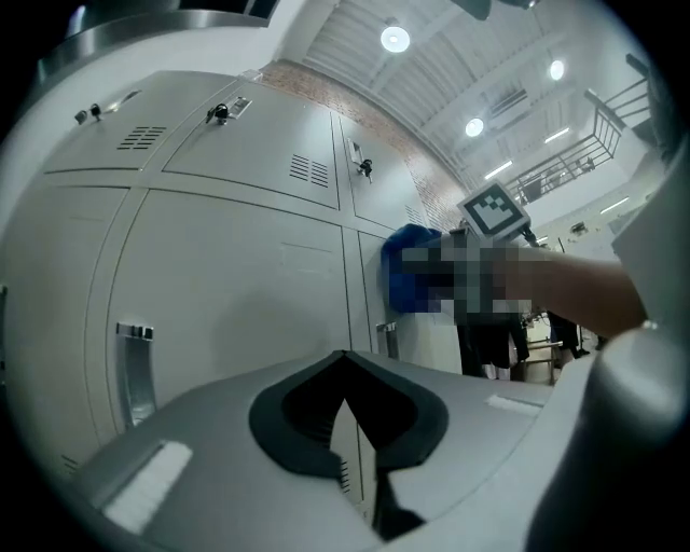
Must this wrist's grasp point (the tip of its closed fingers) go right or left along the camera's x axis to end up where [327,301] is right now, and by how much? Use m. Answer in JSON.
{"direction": "left", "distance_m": 0.030}

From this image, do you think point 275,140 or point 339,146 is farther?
point 339,146

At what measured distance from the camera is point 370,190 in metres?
0.323

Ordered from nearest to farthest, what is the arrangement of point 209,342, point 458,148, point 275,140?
point 209,342 < point 275,140 < point 458,148

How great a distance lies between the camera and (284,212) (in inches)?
7.76

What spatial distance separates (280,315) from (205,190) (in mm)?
175

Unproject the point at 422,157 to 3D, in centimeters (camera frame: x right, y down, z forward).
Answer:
(155.8, -236.7, 271.5)

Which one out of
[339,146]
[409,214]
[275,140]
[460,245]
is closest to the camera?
[460,245]

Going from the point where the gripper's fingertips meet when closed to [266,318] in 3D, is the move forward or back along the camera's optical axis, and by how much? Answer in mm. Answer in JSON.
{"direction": "forward", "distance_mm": 41}

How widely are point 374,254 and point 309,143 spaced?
0.258 meters

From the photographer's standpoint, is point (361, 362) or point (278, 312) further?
point (278, 312)

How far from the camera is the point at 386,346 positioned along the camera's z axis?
0.722 feet

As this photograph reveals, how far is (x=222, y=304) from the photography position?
132 mm

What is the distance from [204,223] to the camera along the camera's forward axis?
0.457 feet

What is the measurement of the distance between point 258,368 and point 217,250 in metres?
0.124

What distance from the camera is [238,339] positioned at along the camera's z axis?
0.131 metres

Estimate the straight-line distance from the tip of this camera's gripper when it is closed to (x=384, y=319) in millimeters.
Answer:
134

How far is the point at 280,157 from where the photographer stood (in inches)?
8.73

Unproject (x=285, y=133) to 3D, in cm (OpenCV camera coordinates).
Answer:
(-11.6, -27.3, 24.6)

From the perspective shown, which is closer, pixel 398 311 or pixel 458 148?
pixel 398 311

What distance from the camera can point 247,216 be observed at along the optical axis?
16.9 centimetres

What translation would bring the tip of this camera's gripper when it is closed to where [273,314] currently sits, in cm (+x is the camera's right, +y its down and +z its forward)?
(-8.1, -1.3, 4.6)

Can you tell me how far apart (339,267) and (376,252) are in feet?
0.278

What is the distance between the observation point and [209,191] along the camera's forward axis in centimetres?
14.9

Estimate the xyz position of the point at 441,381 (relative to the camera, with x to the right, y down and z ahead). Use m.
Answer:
(0.044, 0.049, 0.061)

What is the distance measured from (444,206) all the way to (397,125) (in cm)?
213.3

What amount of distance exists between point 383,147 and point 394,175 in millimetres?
159
